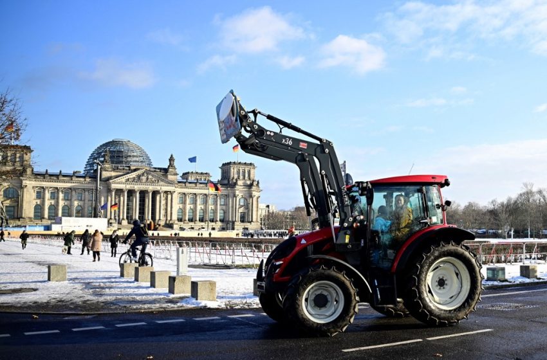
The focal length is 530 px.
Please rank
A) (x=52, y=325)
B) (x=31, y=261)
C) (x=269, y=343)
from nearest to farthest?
1. (x=269, y=343)
2. (x=52, y=325)
3. (x=31, y=261)

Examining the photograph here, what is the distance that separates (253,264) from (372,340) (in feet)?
67.0

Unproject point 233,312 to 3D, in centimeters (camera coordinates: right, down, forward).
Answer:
(-99, 329, 1309)

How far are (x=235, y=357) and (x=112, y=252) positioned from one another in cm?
3249

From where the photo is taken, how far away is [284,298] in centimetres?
941

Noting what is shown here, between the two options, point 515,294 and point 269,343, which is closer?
point 269,343

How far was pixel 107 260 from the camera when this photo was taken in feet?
109

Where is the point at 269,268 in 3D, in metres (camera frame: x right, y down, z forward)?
(-0.07, 1.72, 10.20)

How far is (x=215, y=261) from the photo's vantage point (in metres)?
34.0

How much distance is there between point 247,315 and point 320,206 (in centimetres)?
375

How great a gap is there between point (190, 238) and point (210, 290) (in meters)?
63.9

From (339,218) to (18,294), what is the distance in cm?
1088

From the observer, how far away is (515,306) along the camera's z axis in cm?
1354

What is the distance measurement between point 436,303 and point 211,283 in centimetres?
665

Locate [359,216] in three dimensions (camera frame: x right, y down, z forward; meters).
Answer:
(1.66, 0.70, 10.17)

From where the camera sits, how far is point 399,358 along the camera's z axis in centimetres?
805

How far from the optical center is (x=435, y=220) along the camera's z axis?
35.2ft

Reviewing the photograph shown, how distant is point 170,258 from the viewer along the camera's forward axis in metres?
37.4

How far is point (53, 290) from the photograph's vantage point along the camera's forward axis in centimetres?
1686

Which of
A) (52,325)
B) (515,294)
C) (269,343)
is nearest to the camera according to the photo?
(269,343)

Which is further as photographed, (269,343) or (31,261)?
(31,261)

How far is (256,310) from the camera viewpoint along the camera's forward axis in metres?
13.3

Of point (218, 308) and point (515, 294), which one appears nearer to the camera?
point (218, 308)
